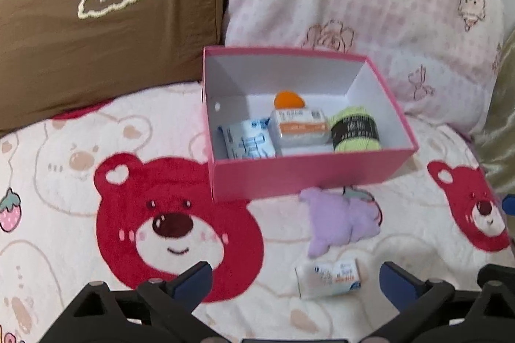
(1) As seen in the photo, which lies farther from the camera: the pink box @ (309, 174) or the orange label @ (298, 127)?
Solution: I'd go with the orange label.
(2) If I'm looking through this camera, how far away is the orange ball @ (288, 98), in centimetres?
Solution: Approximately 43.2 cm.
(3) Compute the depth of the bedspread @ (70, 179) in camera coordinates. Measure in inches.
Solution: I'd estimate 12.4 in.
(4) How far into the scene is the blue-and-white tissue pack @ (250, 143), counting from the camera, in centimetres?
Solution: Estimated at 39.0 cm.
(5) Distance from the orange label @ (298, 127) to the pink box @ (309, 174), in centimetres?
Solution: About 10.3 cm apart.
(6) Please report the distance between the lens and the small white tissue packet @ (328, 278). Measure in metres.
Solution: Close to 0.335 m.
